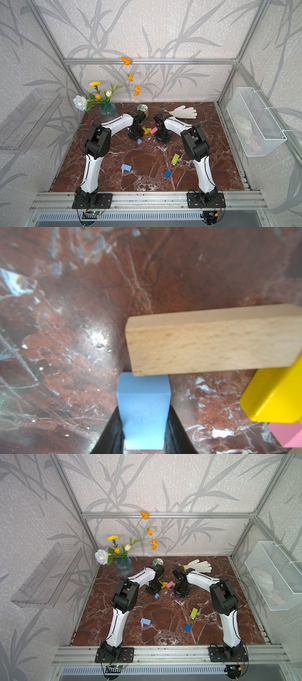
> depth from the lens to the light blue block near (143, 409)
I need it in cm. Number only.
7.3
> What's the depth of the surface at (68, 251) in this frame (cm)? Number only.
4.9
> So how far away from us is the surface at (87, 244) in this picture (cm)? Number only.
4.8
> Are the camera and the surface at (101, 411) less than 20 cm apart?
yes
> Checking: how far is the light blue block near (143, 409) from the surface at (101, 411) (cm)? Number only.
4.6
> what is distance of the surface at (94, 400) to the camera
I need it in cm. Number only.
9.2
